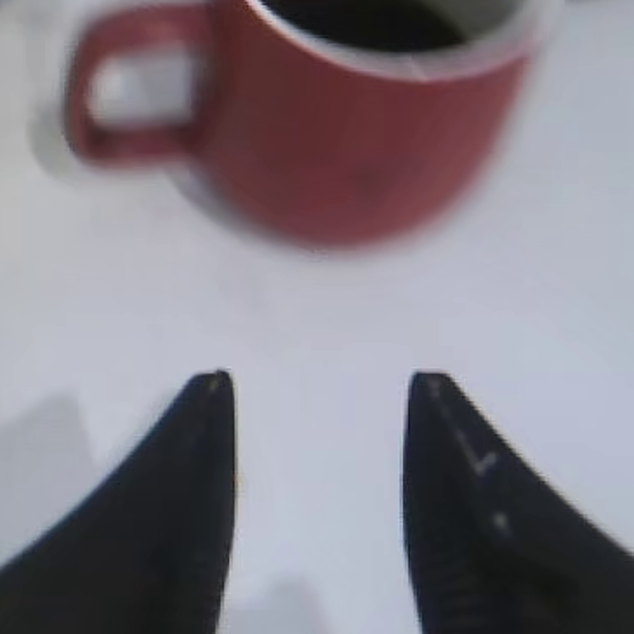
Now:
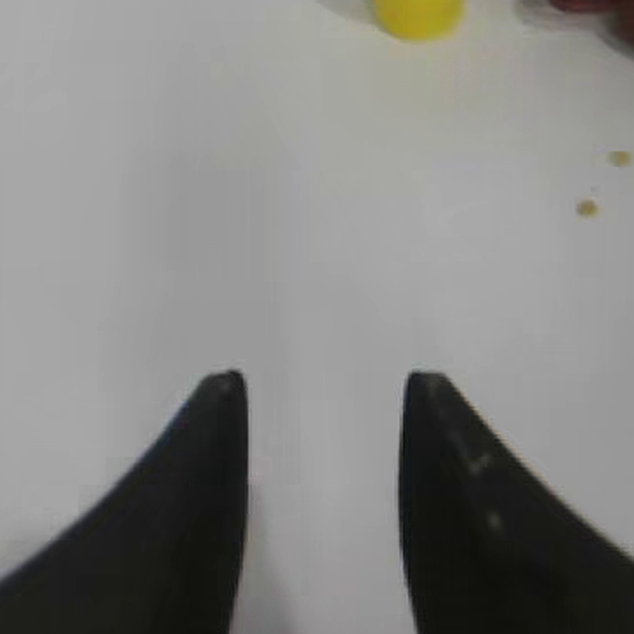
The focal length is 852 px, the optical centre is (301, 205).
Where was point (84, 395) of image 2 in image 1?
out of view
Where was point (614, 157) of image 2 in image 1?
hidden
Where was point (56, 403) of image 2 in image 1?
out of view
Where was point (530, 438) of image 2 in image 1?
out of view
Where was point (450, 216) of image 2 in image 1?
out of view
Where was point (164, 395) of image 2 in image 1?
out of view
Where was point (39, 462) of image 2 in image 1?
out of view
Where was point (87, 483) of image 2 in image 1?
out of view
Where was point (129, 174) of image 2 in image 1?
out of view
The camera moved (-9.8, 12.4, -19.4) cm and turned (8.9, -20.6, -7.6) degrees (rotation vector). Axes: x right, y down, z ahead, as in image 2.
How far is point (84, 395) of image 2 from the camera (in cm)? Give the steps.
Same point in image 1: out of view, so can't triangulate
Depth ≈ 32.9 cm
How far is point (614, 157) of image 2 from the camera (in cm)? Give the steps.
Same point in image 1: hidden, so can't triangulate
Depth ≈ 38.1 cm
